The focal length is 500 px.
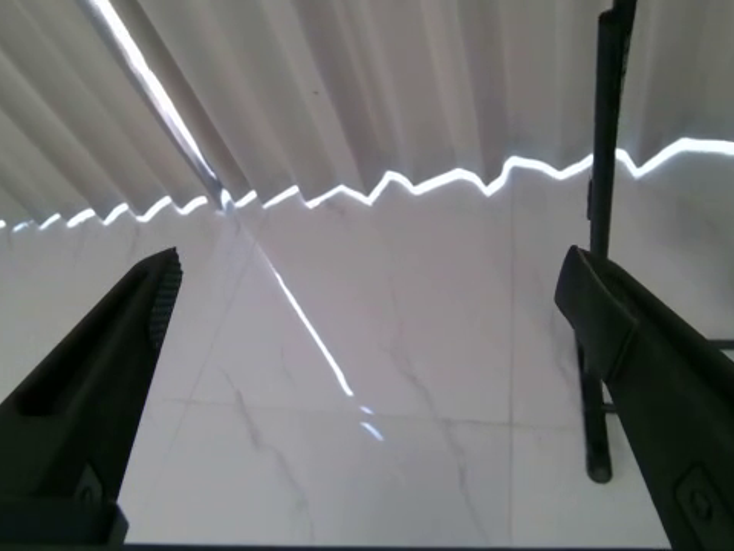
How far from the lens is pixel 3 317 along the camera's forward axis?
157.6cm

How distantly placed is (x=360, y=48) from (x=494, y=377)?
2.701ft

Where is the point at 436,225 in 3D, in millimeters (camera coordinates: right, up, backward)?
(182, 132, -1348)

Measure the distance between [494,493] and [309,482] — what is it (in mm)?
362

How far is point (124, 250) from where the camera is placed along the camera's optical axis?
1.618 m

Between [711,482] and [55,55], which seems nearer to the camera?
[711,482]

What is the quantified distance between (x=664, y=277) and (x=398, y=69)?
767mm

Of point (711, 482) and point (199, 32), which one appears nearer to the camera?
point (711, 482)

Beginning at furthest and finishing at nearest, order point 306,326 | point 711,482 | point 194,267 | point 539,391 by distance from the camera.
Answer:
point 194,267, point 306,326, point 539,391, point 711,482

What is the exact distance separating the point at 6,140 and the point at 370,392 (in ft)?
4.829

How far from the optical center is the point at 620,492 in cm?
87.4

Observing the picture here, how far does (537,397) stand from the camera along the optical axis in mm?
1002

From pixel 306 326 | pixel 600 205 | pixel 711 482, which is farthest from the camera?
pixel 306 326

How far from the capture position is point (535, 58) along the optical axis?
1.191m

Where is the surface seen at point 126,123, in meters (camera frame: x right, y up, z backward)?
(-0.725, 0.458, -1.436)

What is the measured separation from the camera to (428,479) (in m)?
0.958

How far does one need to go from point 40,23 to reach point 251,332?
96.8cm

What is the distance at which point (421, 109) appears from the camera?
4.317 feet

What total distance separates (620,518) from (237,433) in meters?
0.763

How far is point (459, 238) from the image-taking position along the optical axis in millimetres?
1301

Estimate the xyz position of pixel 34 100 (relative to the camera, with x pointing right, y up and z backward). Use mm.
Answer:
(-997, 526, -1404)

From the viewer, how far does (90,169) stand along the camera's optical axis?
1609mm

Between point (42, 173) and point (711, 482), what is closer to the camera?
point (711, 482)
